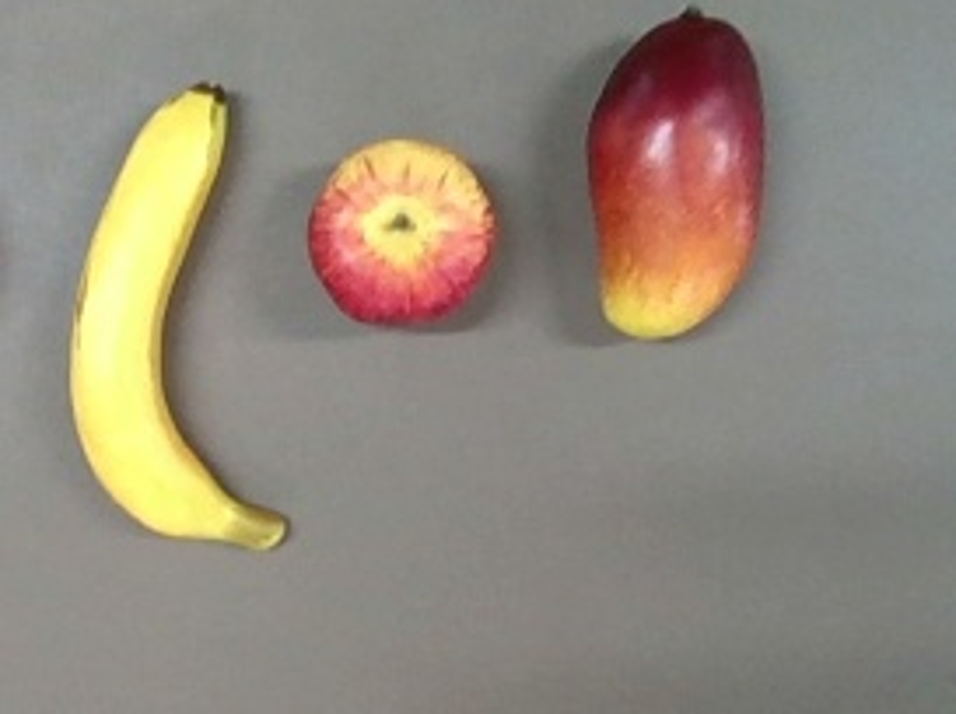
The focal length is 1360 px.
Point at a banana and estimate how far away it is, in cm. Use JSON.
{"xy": [145, 460], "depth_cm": 56.4}
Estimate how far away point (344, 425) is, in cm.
58.9
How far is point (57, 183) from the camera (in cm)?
57.9
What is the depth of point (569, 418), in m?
0.58
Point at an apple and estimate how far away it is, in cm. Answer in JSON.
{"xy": [400, 215], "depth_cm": 51.1}
